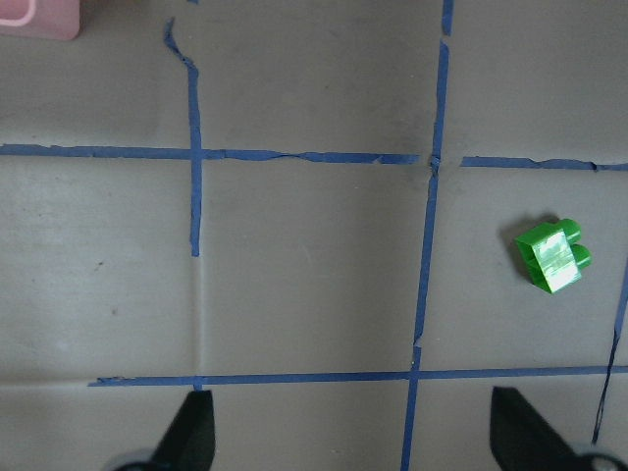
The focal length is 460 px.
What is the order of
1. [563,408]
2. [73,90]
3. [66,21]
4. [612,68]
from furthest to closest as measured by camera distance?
[563,408] → [612,68] → [73,90] → [66,21]

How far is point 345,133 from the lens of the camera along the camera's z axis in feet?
1.477

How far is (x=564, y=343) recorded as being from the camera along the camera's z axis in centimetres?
52.8

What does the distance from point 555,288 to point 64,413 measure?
53.6 cm

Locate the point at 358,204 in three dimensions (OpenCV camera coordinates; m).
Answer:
(0.044, -0.032, 0.467)

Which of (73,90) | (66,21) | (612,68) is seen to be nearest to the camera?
(66,21)

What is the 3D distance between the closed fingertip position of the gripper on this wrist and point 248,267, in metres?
0.321

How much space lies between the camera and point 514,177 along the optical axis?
0.477m

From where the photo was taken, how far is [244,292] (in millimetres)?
475

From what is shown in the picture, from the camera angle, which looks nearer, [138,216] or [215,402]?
[138,216]

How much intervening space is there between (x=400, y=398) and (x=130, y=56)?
453 mm

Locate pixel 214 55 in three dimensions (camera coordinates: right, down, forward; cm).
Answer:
(-9.4, -16.7, 42.2)

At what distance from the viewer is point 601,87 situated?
1.528 feet

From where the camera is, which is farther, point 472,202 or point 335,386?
point 335,386

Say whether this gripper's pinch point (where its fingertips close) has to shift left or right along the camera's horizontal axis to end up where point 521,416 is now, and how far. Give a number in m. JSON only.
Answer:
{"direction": "right", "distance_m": 0.044}

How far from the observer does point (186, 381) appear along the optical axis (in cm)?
49.0

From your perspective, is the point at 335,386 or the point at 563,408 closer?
the point at 335,386

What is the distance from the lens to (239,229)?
46.0cm

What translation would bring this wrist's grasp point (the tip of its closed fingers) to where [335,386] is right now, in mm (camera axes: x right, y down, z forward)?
(9, 111, 350)

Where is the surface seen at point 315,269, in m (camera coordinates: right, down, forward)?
(-0.001, 0.035, 0.477)

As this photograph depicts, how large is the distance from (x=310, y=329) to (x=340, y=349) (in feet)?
0.138

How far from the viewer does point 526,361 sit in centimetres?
52.8

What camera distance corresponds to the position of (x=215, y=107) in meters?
0.432

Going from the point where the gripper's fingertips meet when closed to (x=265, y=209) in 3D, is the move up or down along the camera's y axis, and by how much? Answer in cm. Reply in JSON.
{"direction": "up", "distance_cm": 8.4}

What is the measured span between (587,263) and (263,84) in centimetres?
38.0

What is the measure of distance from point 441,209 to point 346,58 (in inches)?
7.05

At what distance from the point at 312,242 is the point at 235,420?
21.9 cm
